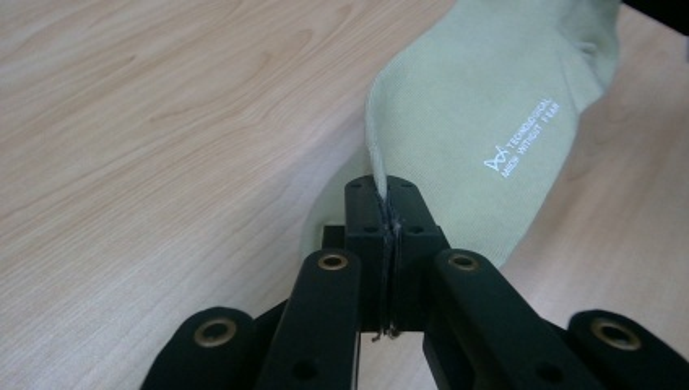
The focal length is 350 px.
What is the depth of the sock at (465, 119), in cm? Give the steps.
Physical size ≈ 7.1 cm
Edges: (382, 73), (558, 172)
Size in the image = √((558 - 382)² + (172 - 73)²) = 202 px
Distance = focal length × physical size / size in the image = 350 × 7.1 / 202 = 12.3 cm
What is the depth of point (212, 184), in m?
0.212
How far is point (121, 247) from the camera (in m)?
0.188
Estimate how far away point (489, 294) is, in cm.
6.3
